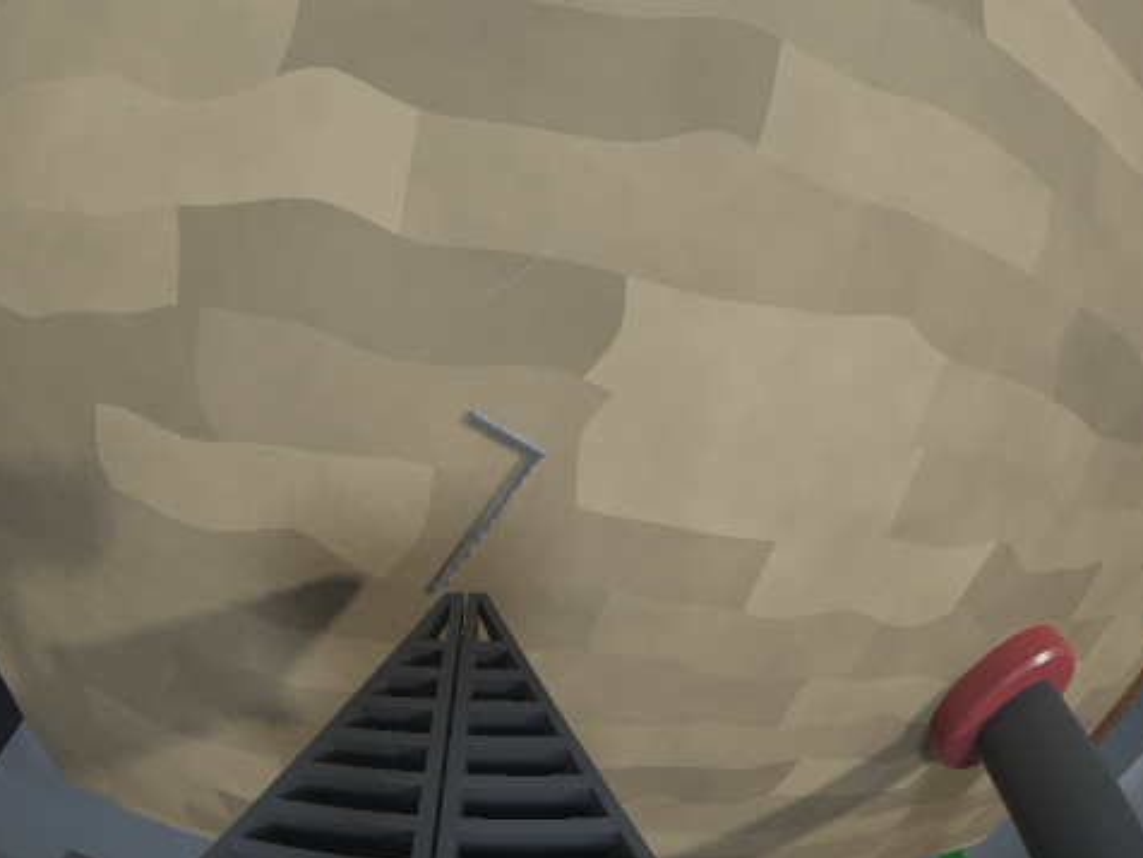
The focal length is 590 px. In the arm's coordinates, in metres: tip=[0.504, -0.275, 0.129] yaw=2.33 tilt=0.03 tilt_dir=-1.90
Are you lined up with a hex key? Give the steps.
Hex key: at (503, 496)
Going straight down, the gripper lands at: (477, 513)
Error right in the image ≈ 0.008 m
Error up in the image ≈ 0.008 m
Image right, in the arm's axes = (cos(yaw), sin(yaw)) = (cos(2.33), sin(2.33)) = (-0.688, 0.725)
Image up, in the arm's axes = (-sin(yaw), cos(yaw)) = (-0.725, -0.688)
Move = error right × image right + error up × image up = 0.008 × (-0.688, 0.725) + 0.008 × (-0.725, -0.688) = (-0.011, 0.000) m
Target = tip + move = (0.504, -0.275) + (-0.011, 0.000) = (0.493, -0.275) m
Length of the move = √((-0.011)² + 0.000²) = 0.011 m
Lined up (within 0.02 m)? 0.011 < 0.02, so yes
